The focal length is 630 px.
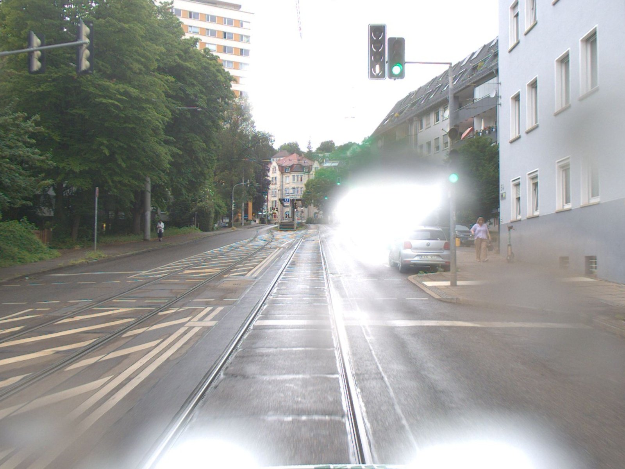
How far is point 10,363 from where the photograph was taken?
811cm

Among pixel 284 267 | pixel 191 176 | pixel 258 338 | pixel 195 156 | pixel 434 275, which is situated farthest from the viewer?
pixel 191 176

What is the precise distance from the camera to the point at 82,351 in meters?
8.66

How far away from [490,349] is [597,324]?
123 inches

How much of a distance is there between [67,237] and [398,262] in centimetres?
2226

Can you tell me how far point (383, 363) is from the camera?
747cm

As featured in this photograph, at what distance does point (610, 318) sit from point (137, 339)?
25.4 ft

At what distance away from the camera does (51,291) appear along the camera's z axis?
684 inches

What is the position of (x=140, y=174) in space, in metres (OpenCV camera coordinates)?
(-9.18, -3.05, 34.01)

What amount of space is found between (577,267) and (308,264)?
408 inches

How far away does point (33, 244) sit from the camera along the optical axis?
88.8 ft

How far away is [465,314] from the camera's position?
1175cm

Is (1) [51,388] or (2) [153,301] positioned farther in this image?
(2) [153,301]

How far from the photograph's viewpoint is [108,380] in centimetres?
687

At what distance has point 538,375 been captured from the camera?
695 centimetres

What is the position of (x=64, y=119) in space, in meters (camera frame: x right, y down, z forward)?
(-13.60, -6.04, 34.98)

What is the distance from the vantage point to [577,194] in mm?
17658

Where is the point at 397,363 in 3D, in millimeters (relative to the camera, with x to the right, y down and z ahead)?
(1001, 1456, 7455)

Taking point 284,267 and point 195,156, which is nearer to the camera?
point 284,267

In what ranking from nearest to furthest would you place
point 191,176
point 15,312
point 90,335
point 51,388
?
1. point 51,388
2. point 90,335
3. point 15,312
4. point 191,176

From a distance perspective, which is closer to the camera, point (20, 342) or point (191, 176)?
point (20, 342)

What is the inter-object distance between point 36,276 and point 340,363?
16.7 meters

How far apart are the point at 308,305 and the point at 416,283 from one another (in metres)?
5.05
